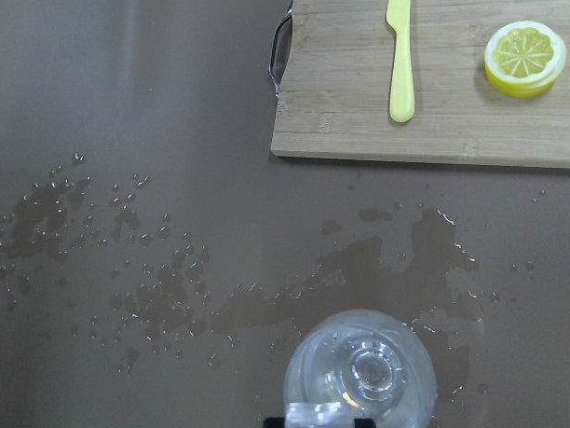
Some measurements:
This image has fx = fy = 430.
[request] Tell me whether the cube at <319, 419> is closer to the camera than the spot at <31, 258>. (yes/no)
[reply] yes
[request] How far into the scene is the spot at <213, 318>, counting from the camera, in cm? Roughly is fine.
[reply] The camera is 43 cm from the spot at <213, 318>.
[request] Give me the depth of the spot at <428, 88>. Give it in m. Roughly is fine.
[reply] Roughly 0.40 m.
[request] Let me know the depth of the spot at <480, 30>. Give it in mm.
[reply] It's 398 mm away.
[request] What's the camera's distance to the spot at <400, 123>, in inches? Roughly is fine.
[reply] Roughly 16 in.
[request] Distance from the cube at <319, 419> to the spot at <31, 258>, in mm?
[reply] Roughly 480 mm.
